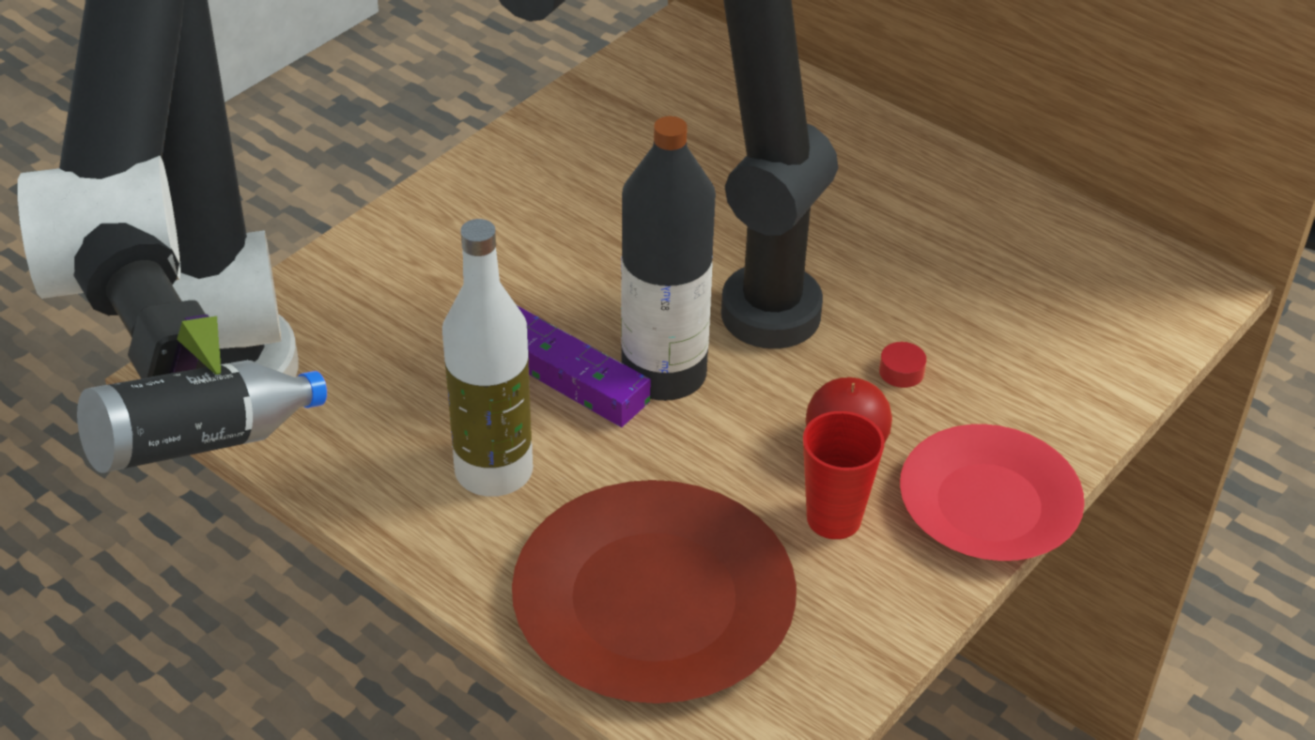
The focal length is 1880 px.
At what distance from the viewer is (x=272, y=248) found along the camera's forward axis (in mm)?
3403

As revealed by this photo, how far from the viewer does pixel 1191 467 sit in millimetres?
2262

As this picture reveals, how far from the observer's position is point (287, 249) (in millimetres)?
3401

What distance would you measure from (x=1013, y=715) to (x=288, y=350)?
1.30m

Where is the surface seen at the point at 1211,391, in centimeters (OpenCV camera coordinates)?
(64.0, 2.4, 217.6)

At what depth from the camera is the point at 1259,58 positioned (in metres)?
1.89

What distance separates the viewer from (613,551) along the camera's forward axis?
1749 millimetres

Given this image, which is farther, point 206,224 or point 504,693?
point 504,693

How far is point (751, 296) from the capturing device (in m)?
1.94

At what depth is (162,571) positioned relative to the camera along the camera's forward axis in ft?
9.40

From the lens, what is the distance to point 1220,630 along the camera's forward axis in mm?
2817

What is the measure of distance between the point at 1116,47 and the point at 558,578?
2.742ft

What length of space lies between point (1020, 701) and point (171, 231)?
154.7 centimetres

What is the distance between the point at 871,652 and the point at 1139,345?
0.51 metres

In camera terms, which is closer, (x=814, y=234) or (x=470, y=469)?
(x=470, y=469)

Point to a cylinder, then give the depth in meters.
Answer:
(903,364), 1.908 meters

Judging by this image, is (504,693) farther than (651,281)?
Yes

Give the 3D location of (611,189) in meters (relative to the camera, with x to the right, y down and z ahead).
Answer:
(-0.053, -0.205, 2.135)

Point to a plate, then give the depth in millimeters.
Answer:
[992, 492], 1809 millimeters
